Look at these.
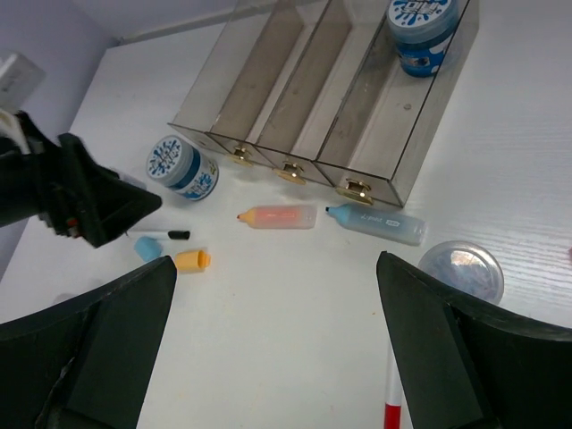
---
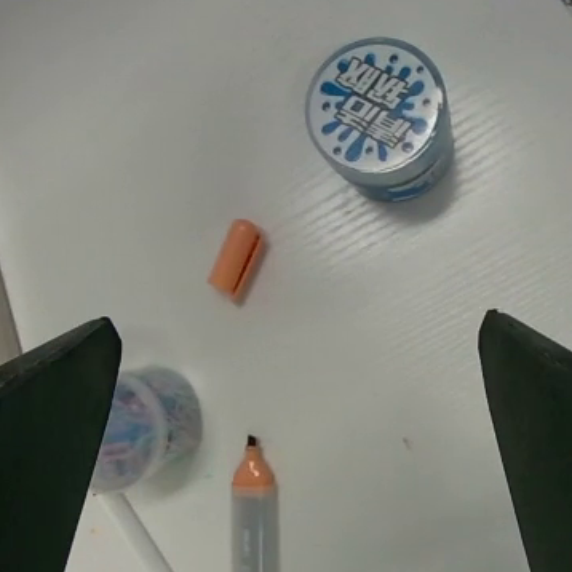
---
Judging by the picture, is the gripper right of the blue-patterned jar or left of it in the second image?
left
